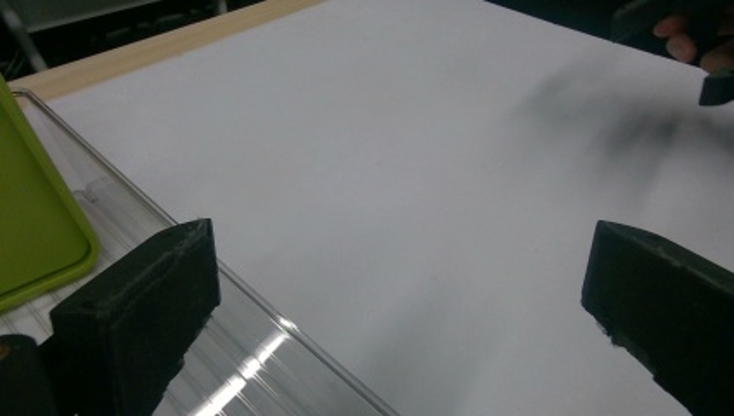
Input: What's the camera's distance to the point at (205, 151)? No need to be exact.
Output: about 28 centimetres
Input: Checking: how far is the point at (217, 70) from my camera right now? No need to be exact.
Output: about 36 centimetres
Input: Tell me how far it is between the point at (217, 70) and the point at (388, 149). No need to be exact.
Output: about 19 centimetres
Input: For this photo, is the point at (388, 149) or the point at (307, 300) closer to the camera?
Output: the point at (307, 300)
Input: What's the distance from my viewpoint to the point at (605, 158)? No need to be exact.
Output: about 32 centimetres
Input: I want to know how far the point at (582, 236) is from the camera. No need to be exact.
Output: about 26 centimetres
